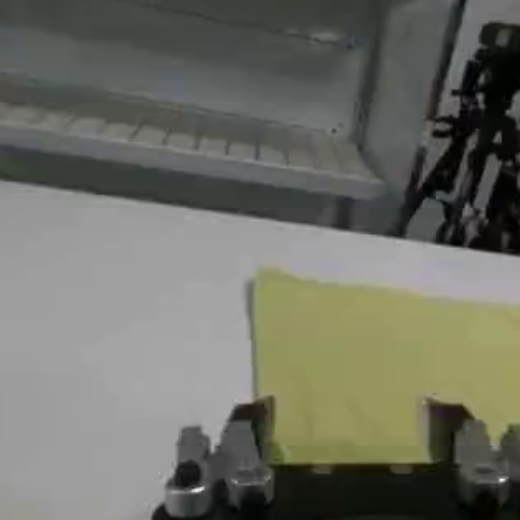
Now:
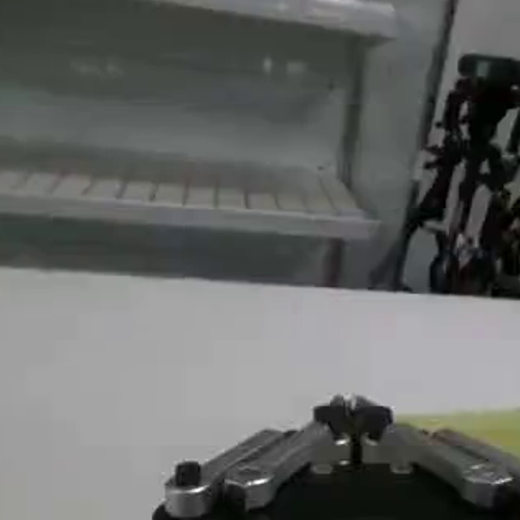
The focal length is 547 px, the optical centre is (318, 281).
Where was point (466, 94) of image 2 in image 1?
[484, 63]
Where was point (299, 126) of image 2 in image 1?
[316, 86]
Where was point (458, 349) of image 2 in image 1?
[444, 289]
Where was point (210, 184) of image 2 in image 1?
[222, 136]
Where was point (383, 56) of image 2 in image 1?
[404, 19]
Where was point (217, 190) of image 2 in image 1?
[228, 142]
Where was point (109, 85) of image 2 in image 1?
[129, 31]
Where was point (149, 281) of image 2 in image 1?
[150, 205]
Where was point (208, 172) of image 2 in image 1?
[222, 125]
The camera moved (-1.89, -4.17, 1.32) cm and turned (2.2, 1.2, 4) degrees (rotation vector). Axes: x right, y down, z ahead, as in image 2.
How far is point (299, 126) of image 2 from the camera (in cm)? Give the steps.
Match in image 1: (316, 86)
Lens distortion: small
Corrected for the turn = (316, 86) rotated by (-2.2, -1.2, -4) degrees = (292, 110)
Disparity in y = 110 − 126 = -16 px
Pixels from centre = 110 − 281 = -171 px
Depth = (focal length × move down − pixels from centre × move ahead) ÷ disparity = (547 × (-4.17) − (-171) × 1.32) ÷ (-16) = (-2280.99 − (-225.72)) ÷ (-16) = -2055.27 ÷ (-16) = 128.5 cm
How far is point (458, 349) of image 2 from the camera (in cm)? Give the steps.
Match in image 1: (444, 289)
Lens distortion: small
Corrected for the turn = (444, 289) rotated by (-2.2, -1.2, -4) degrees = (433, 302)
Disparity in y = 302 − 349 = -47 px
Pixels from centre = 302 − 281 = 21 px
Depth = (focal length × move down − pixels from centre × move ahead) ÷ disparity = (547 × (-4.17) − 21 × 1.32) ÷ (-47) = (-2280.99 − 27.72) ÷ (-47) = -2308.71 ÷ (-47) = 49.1 cm
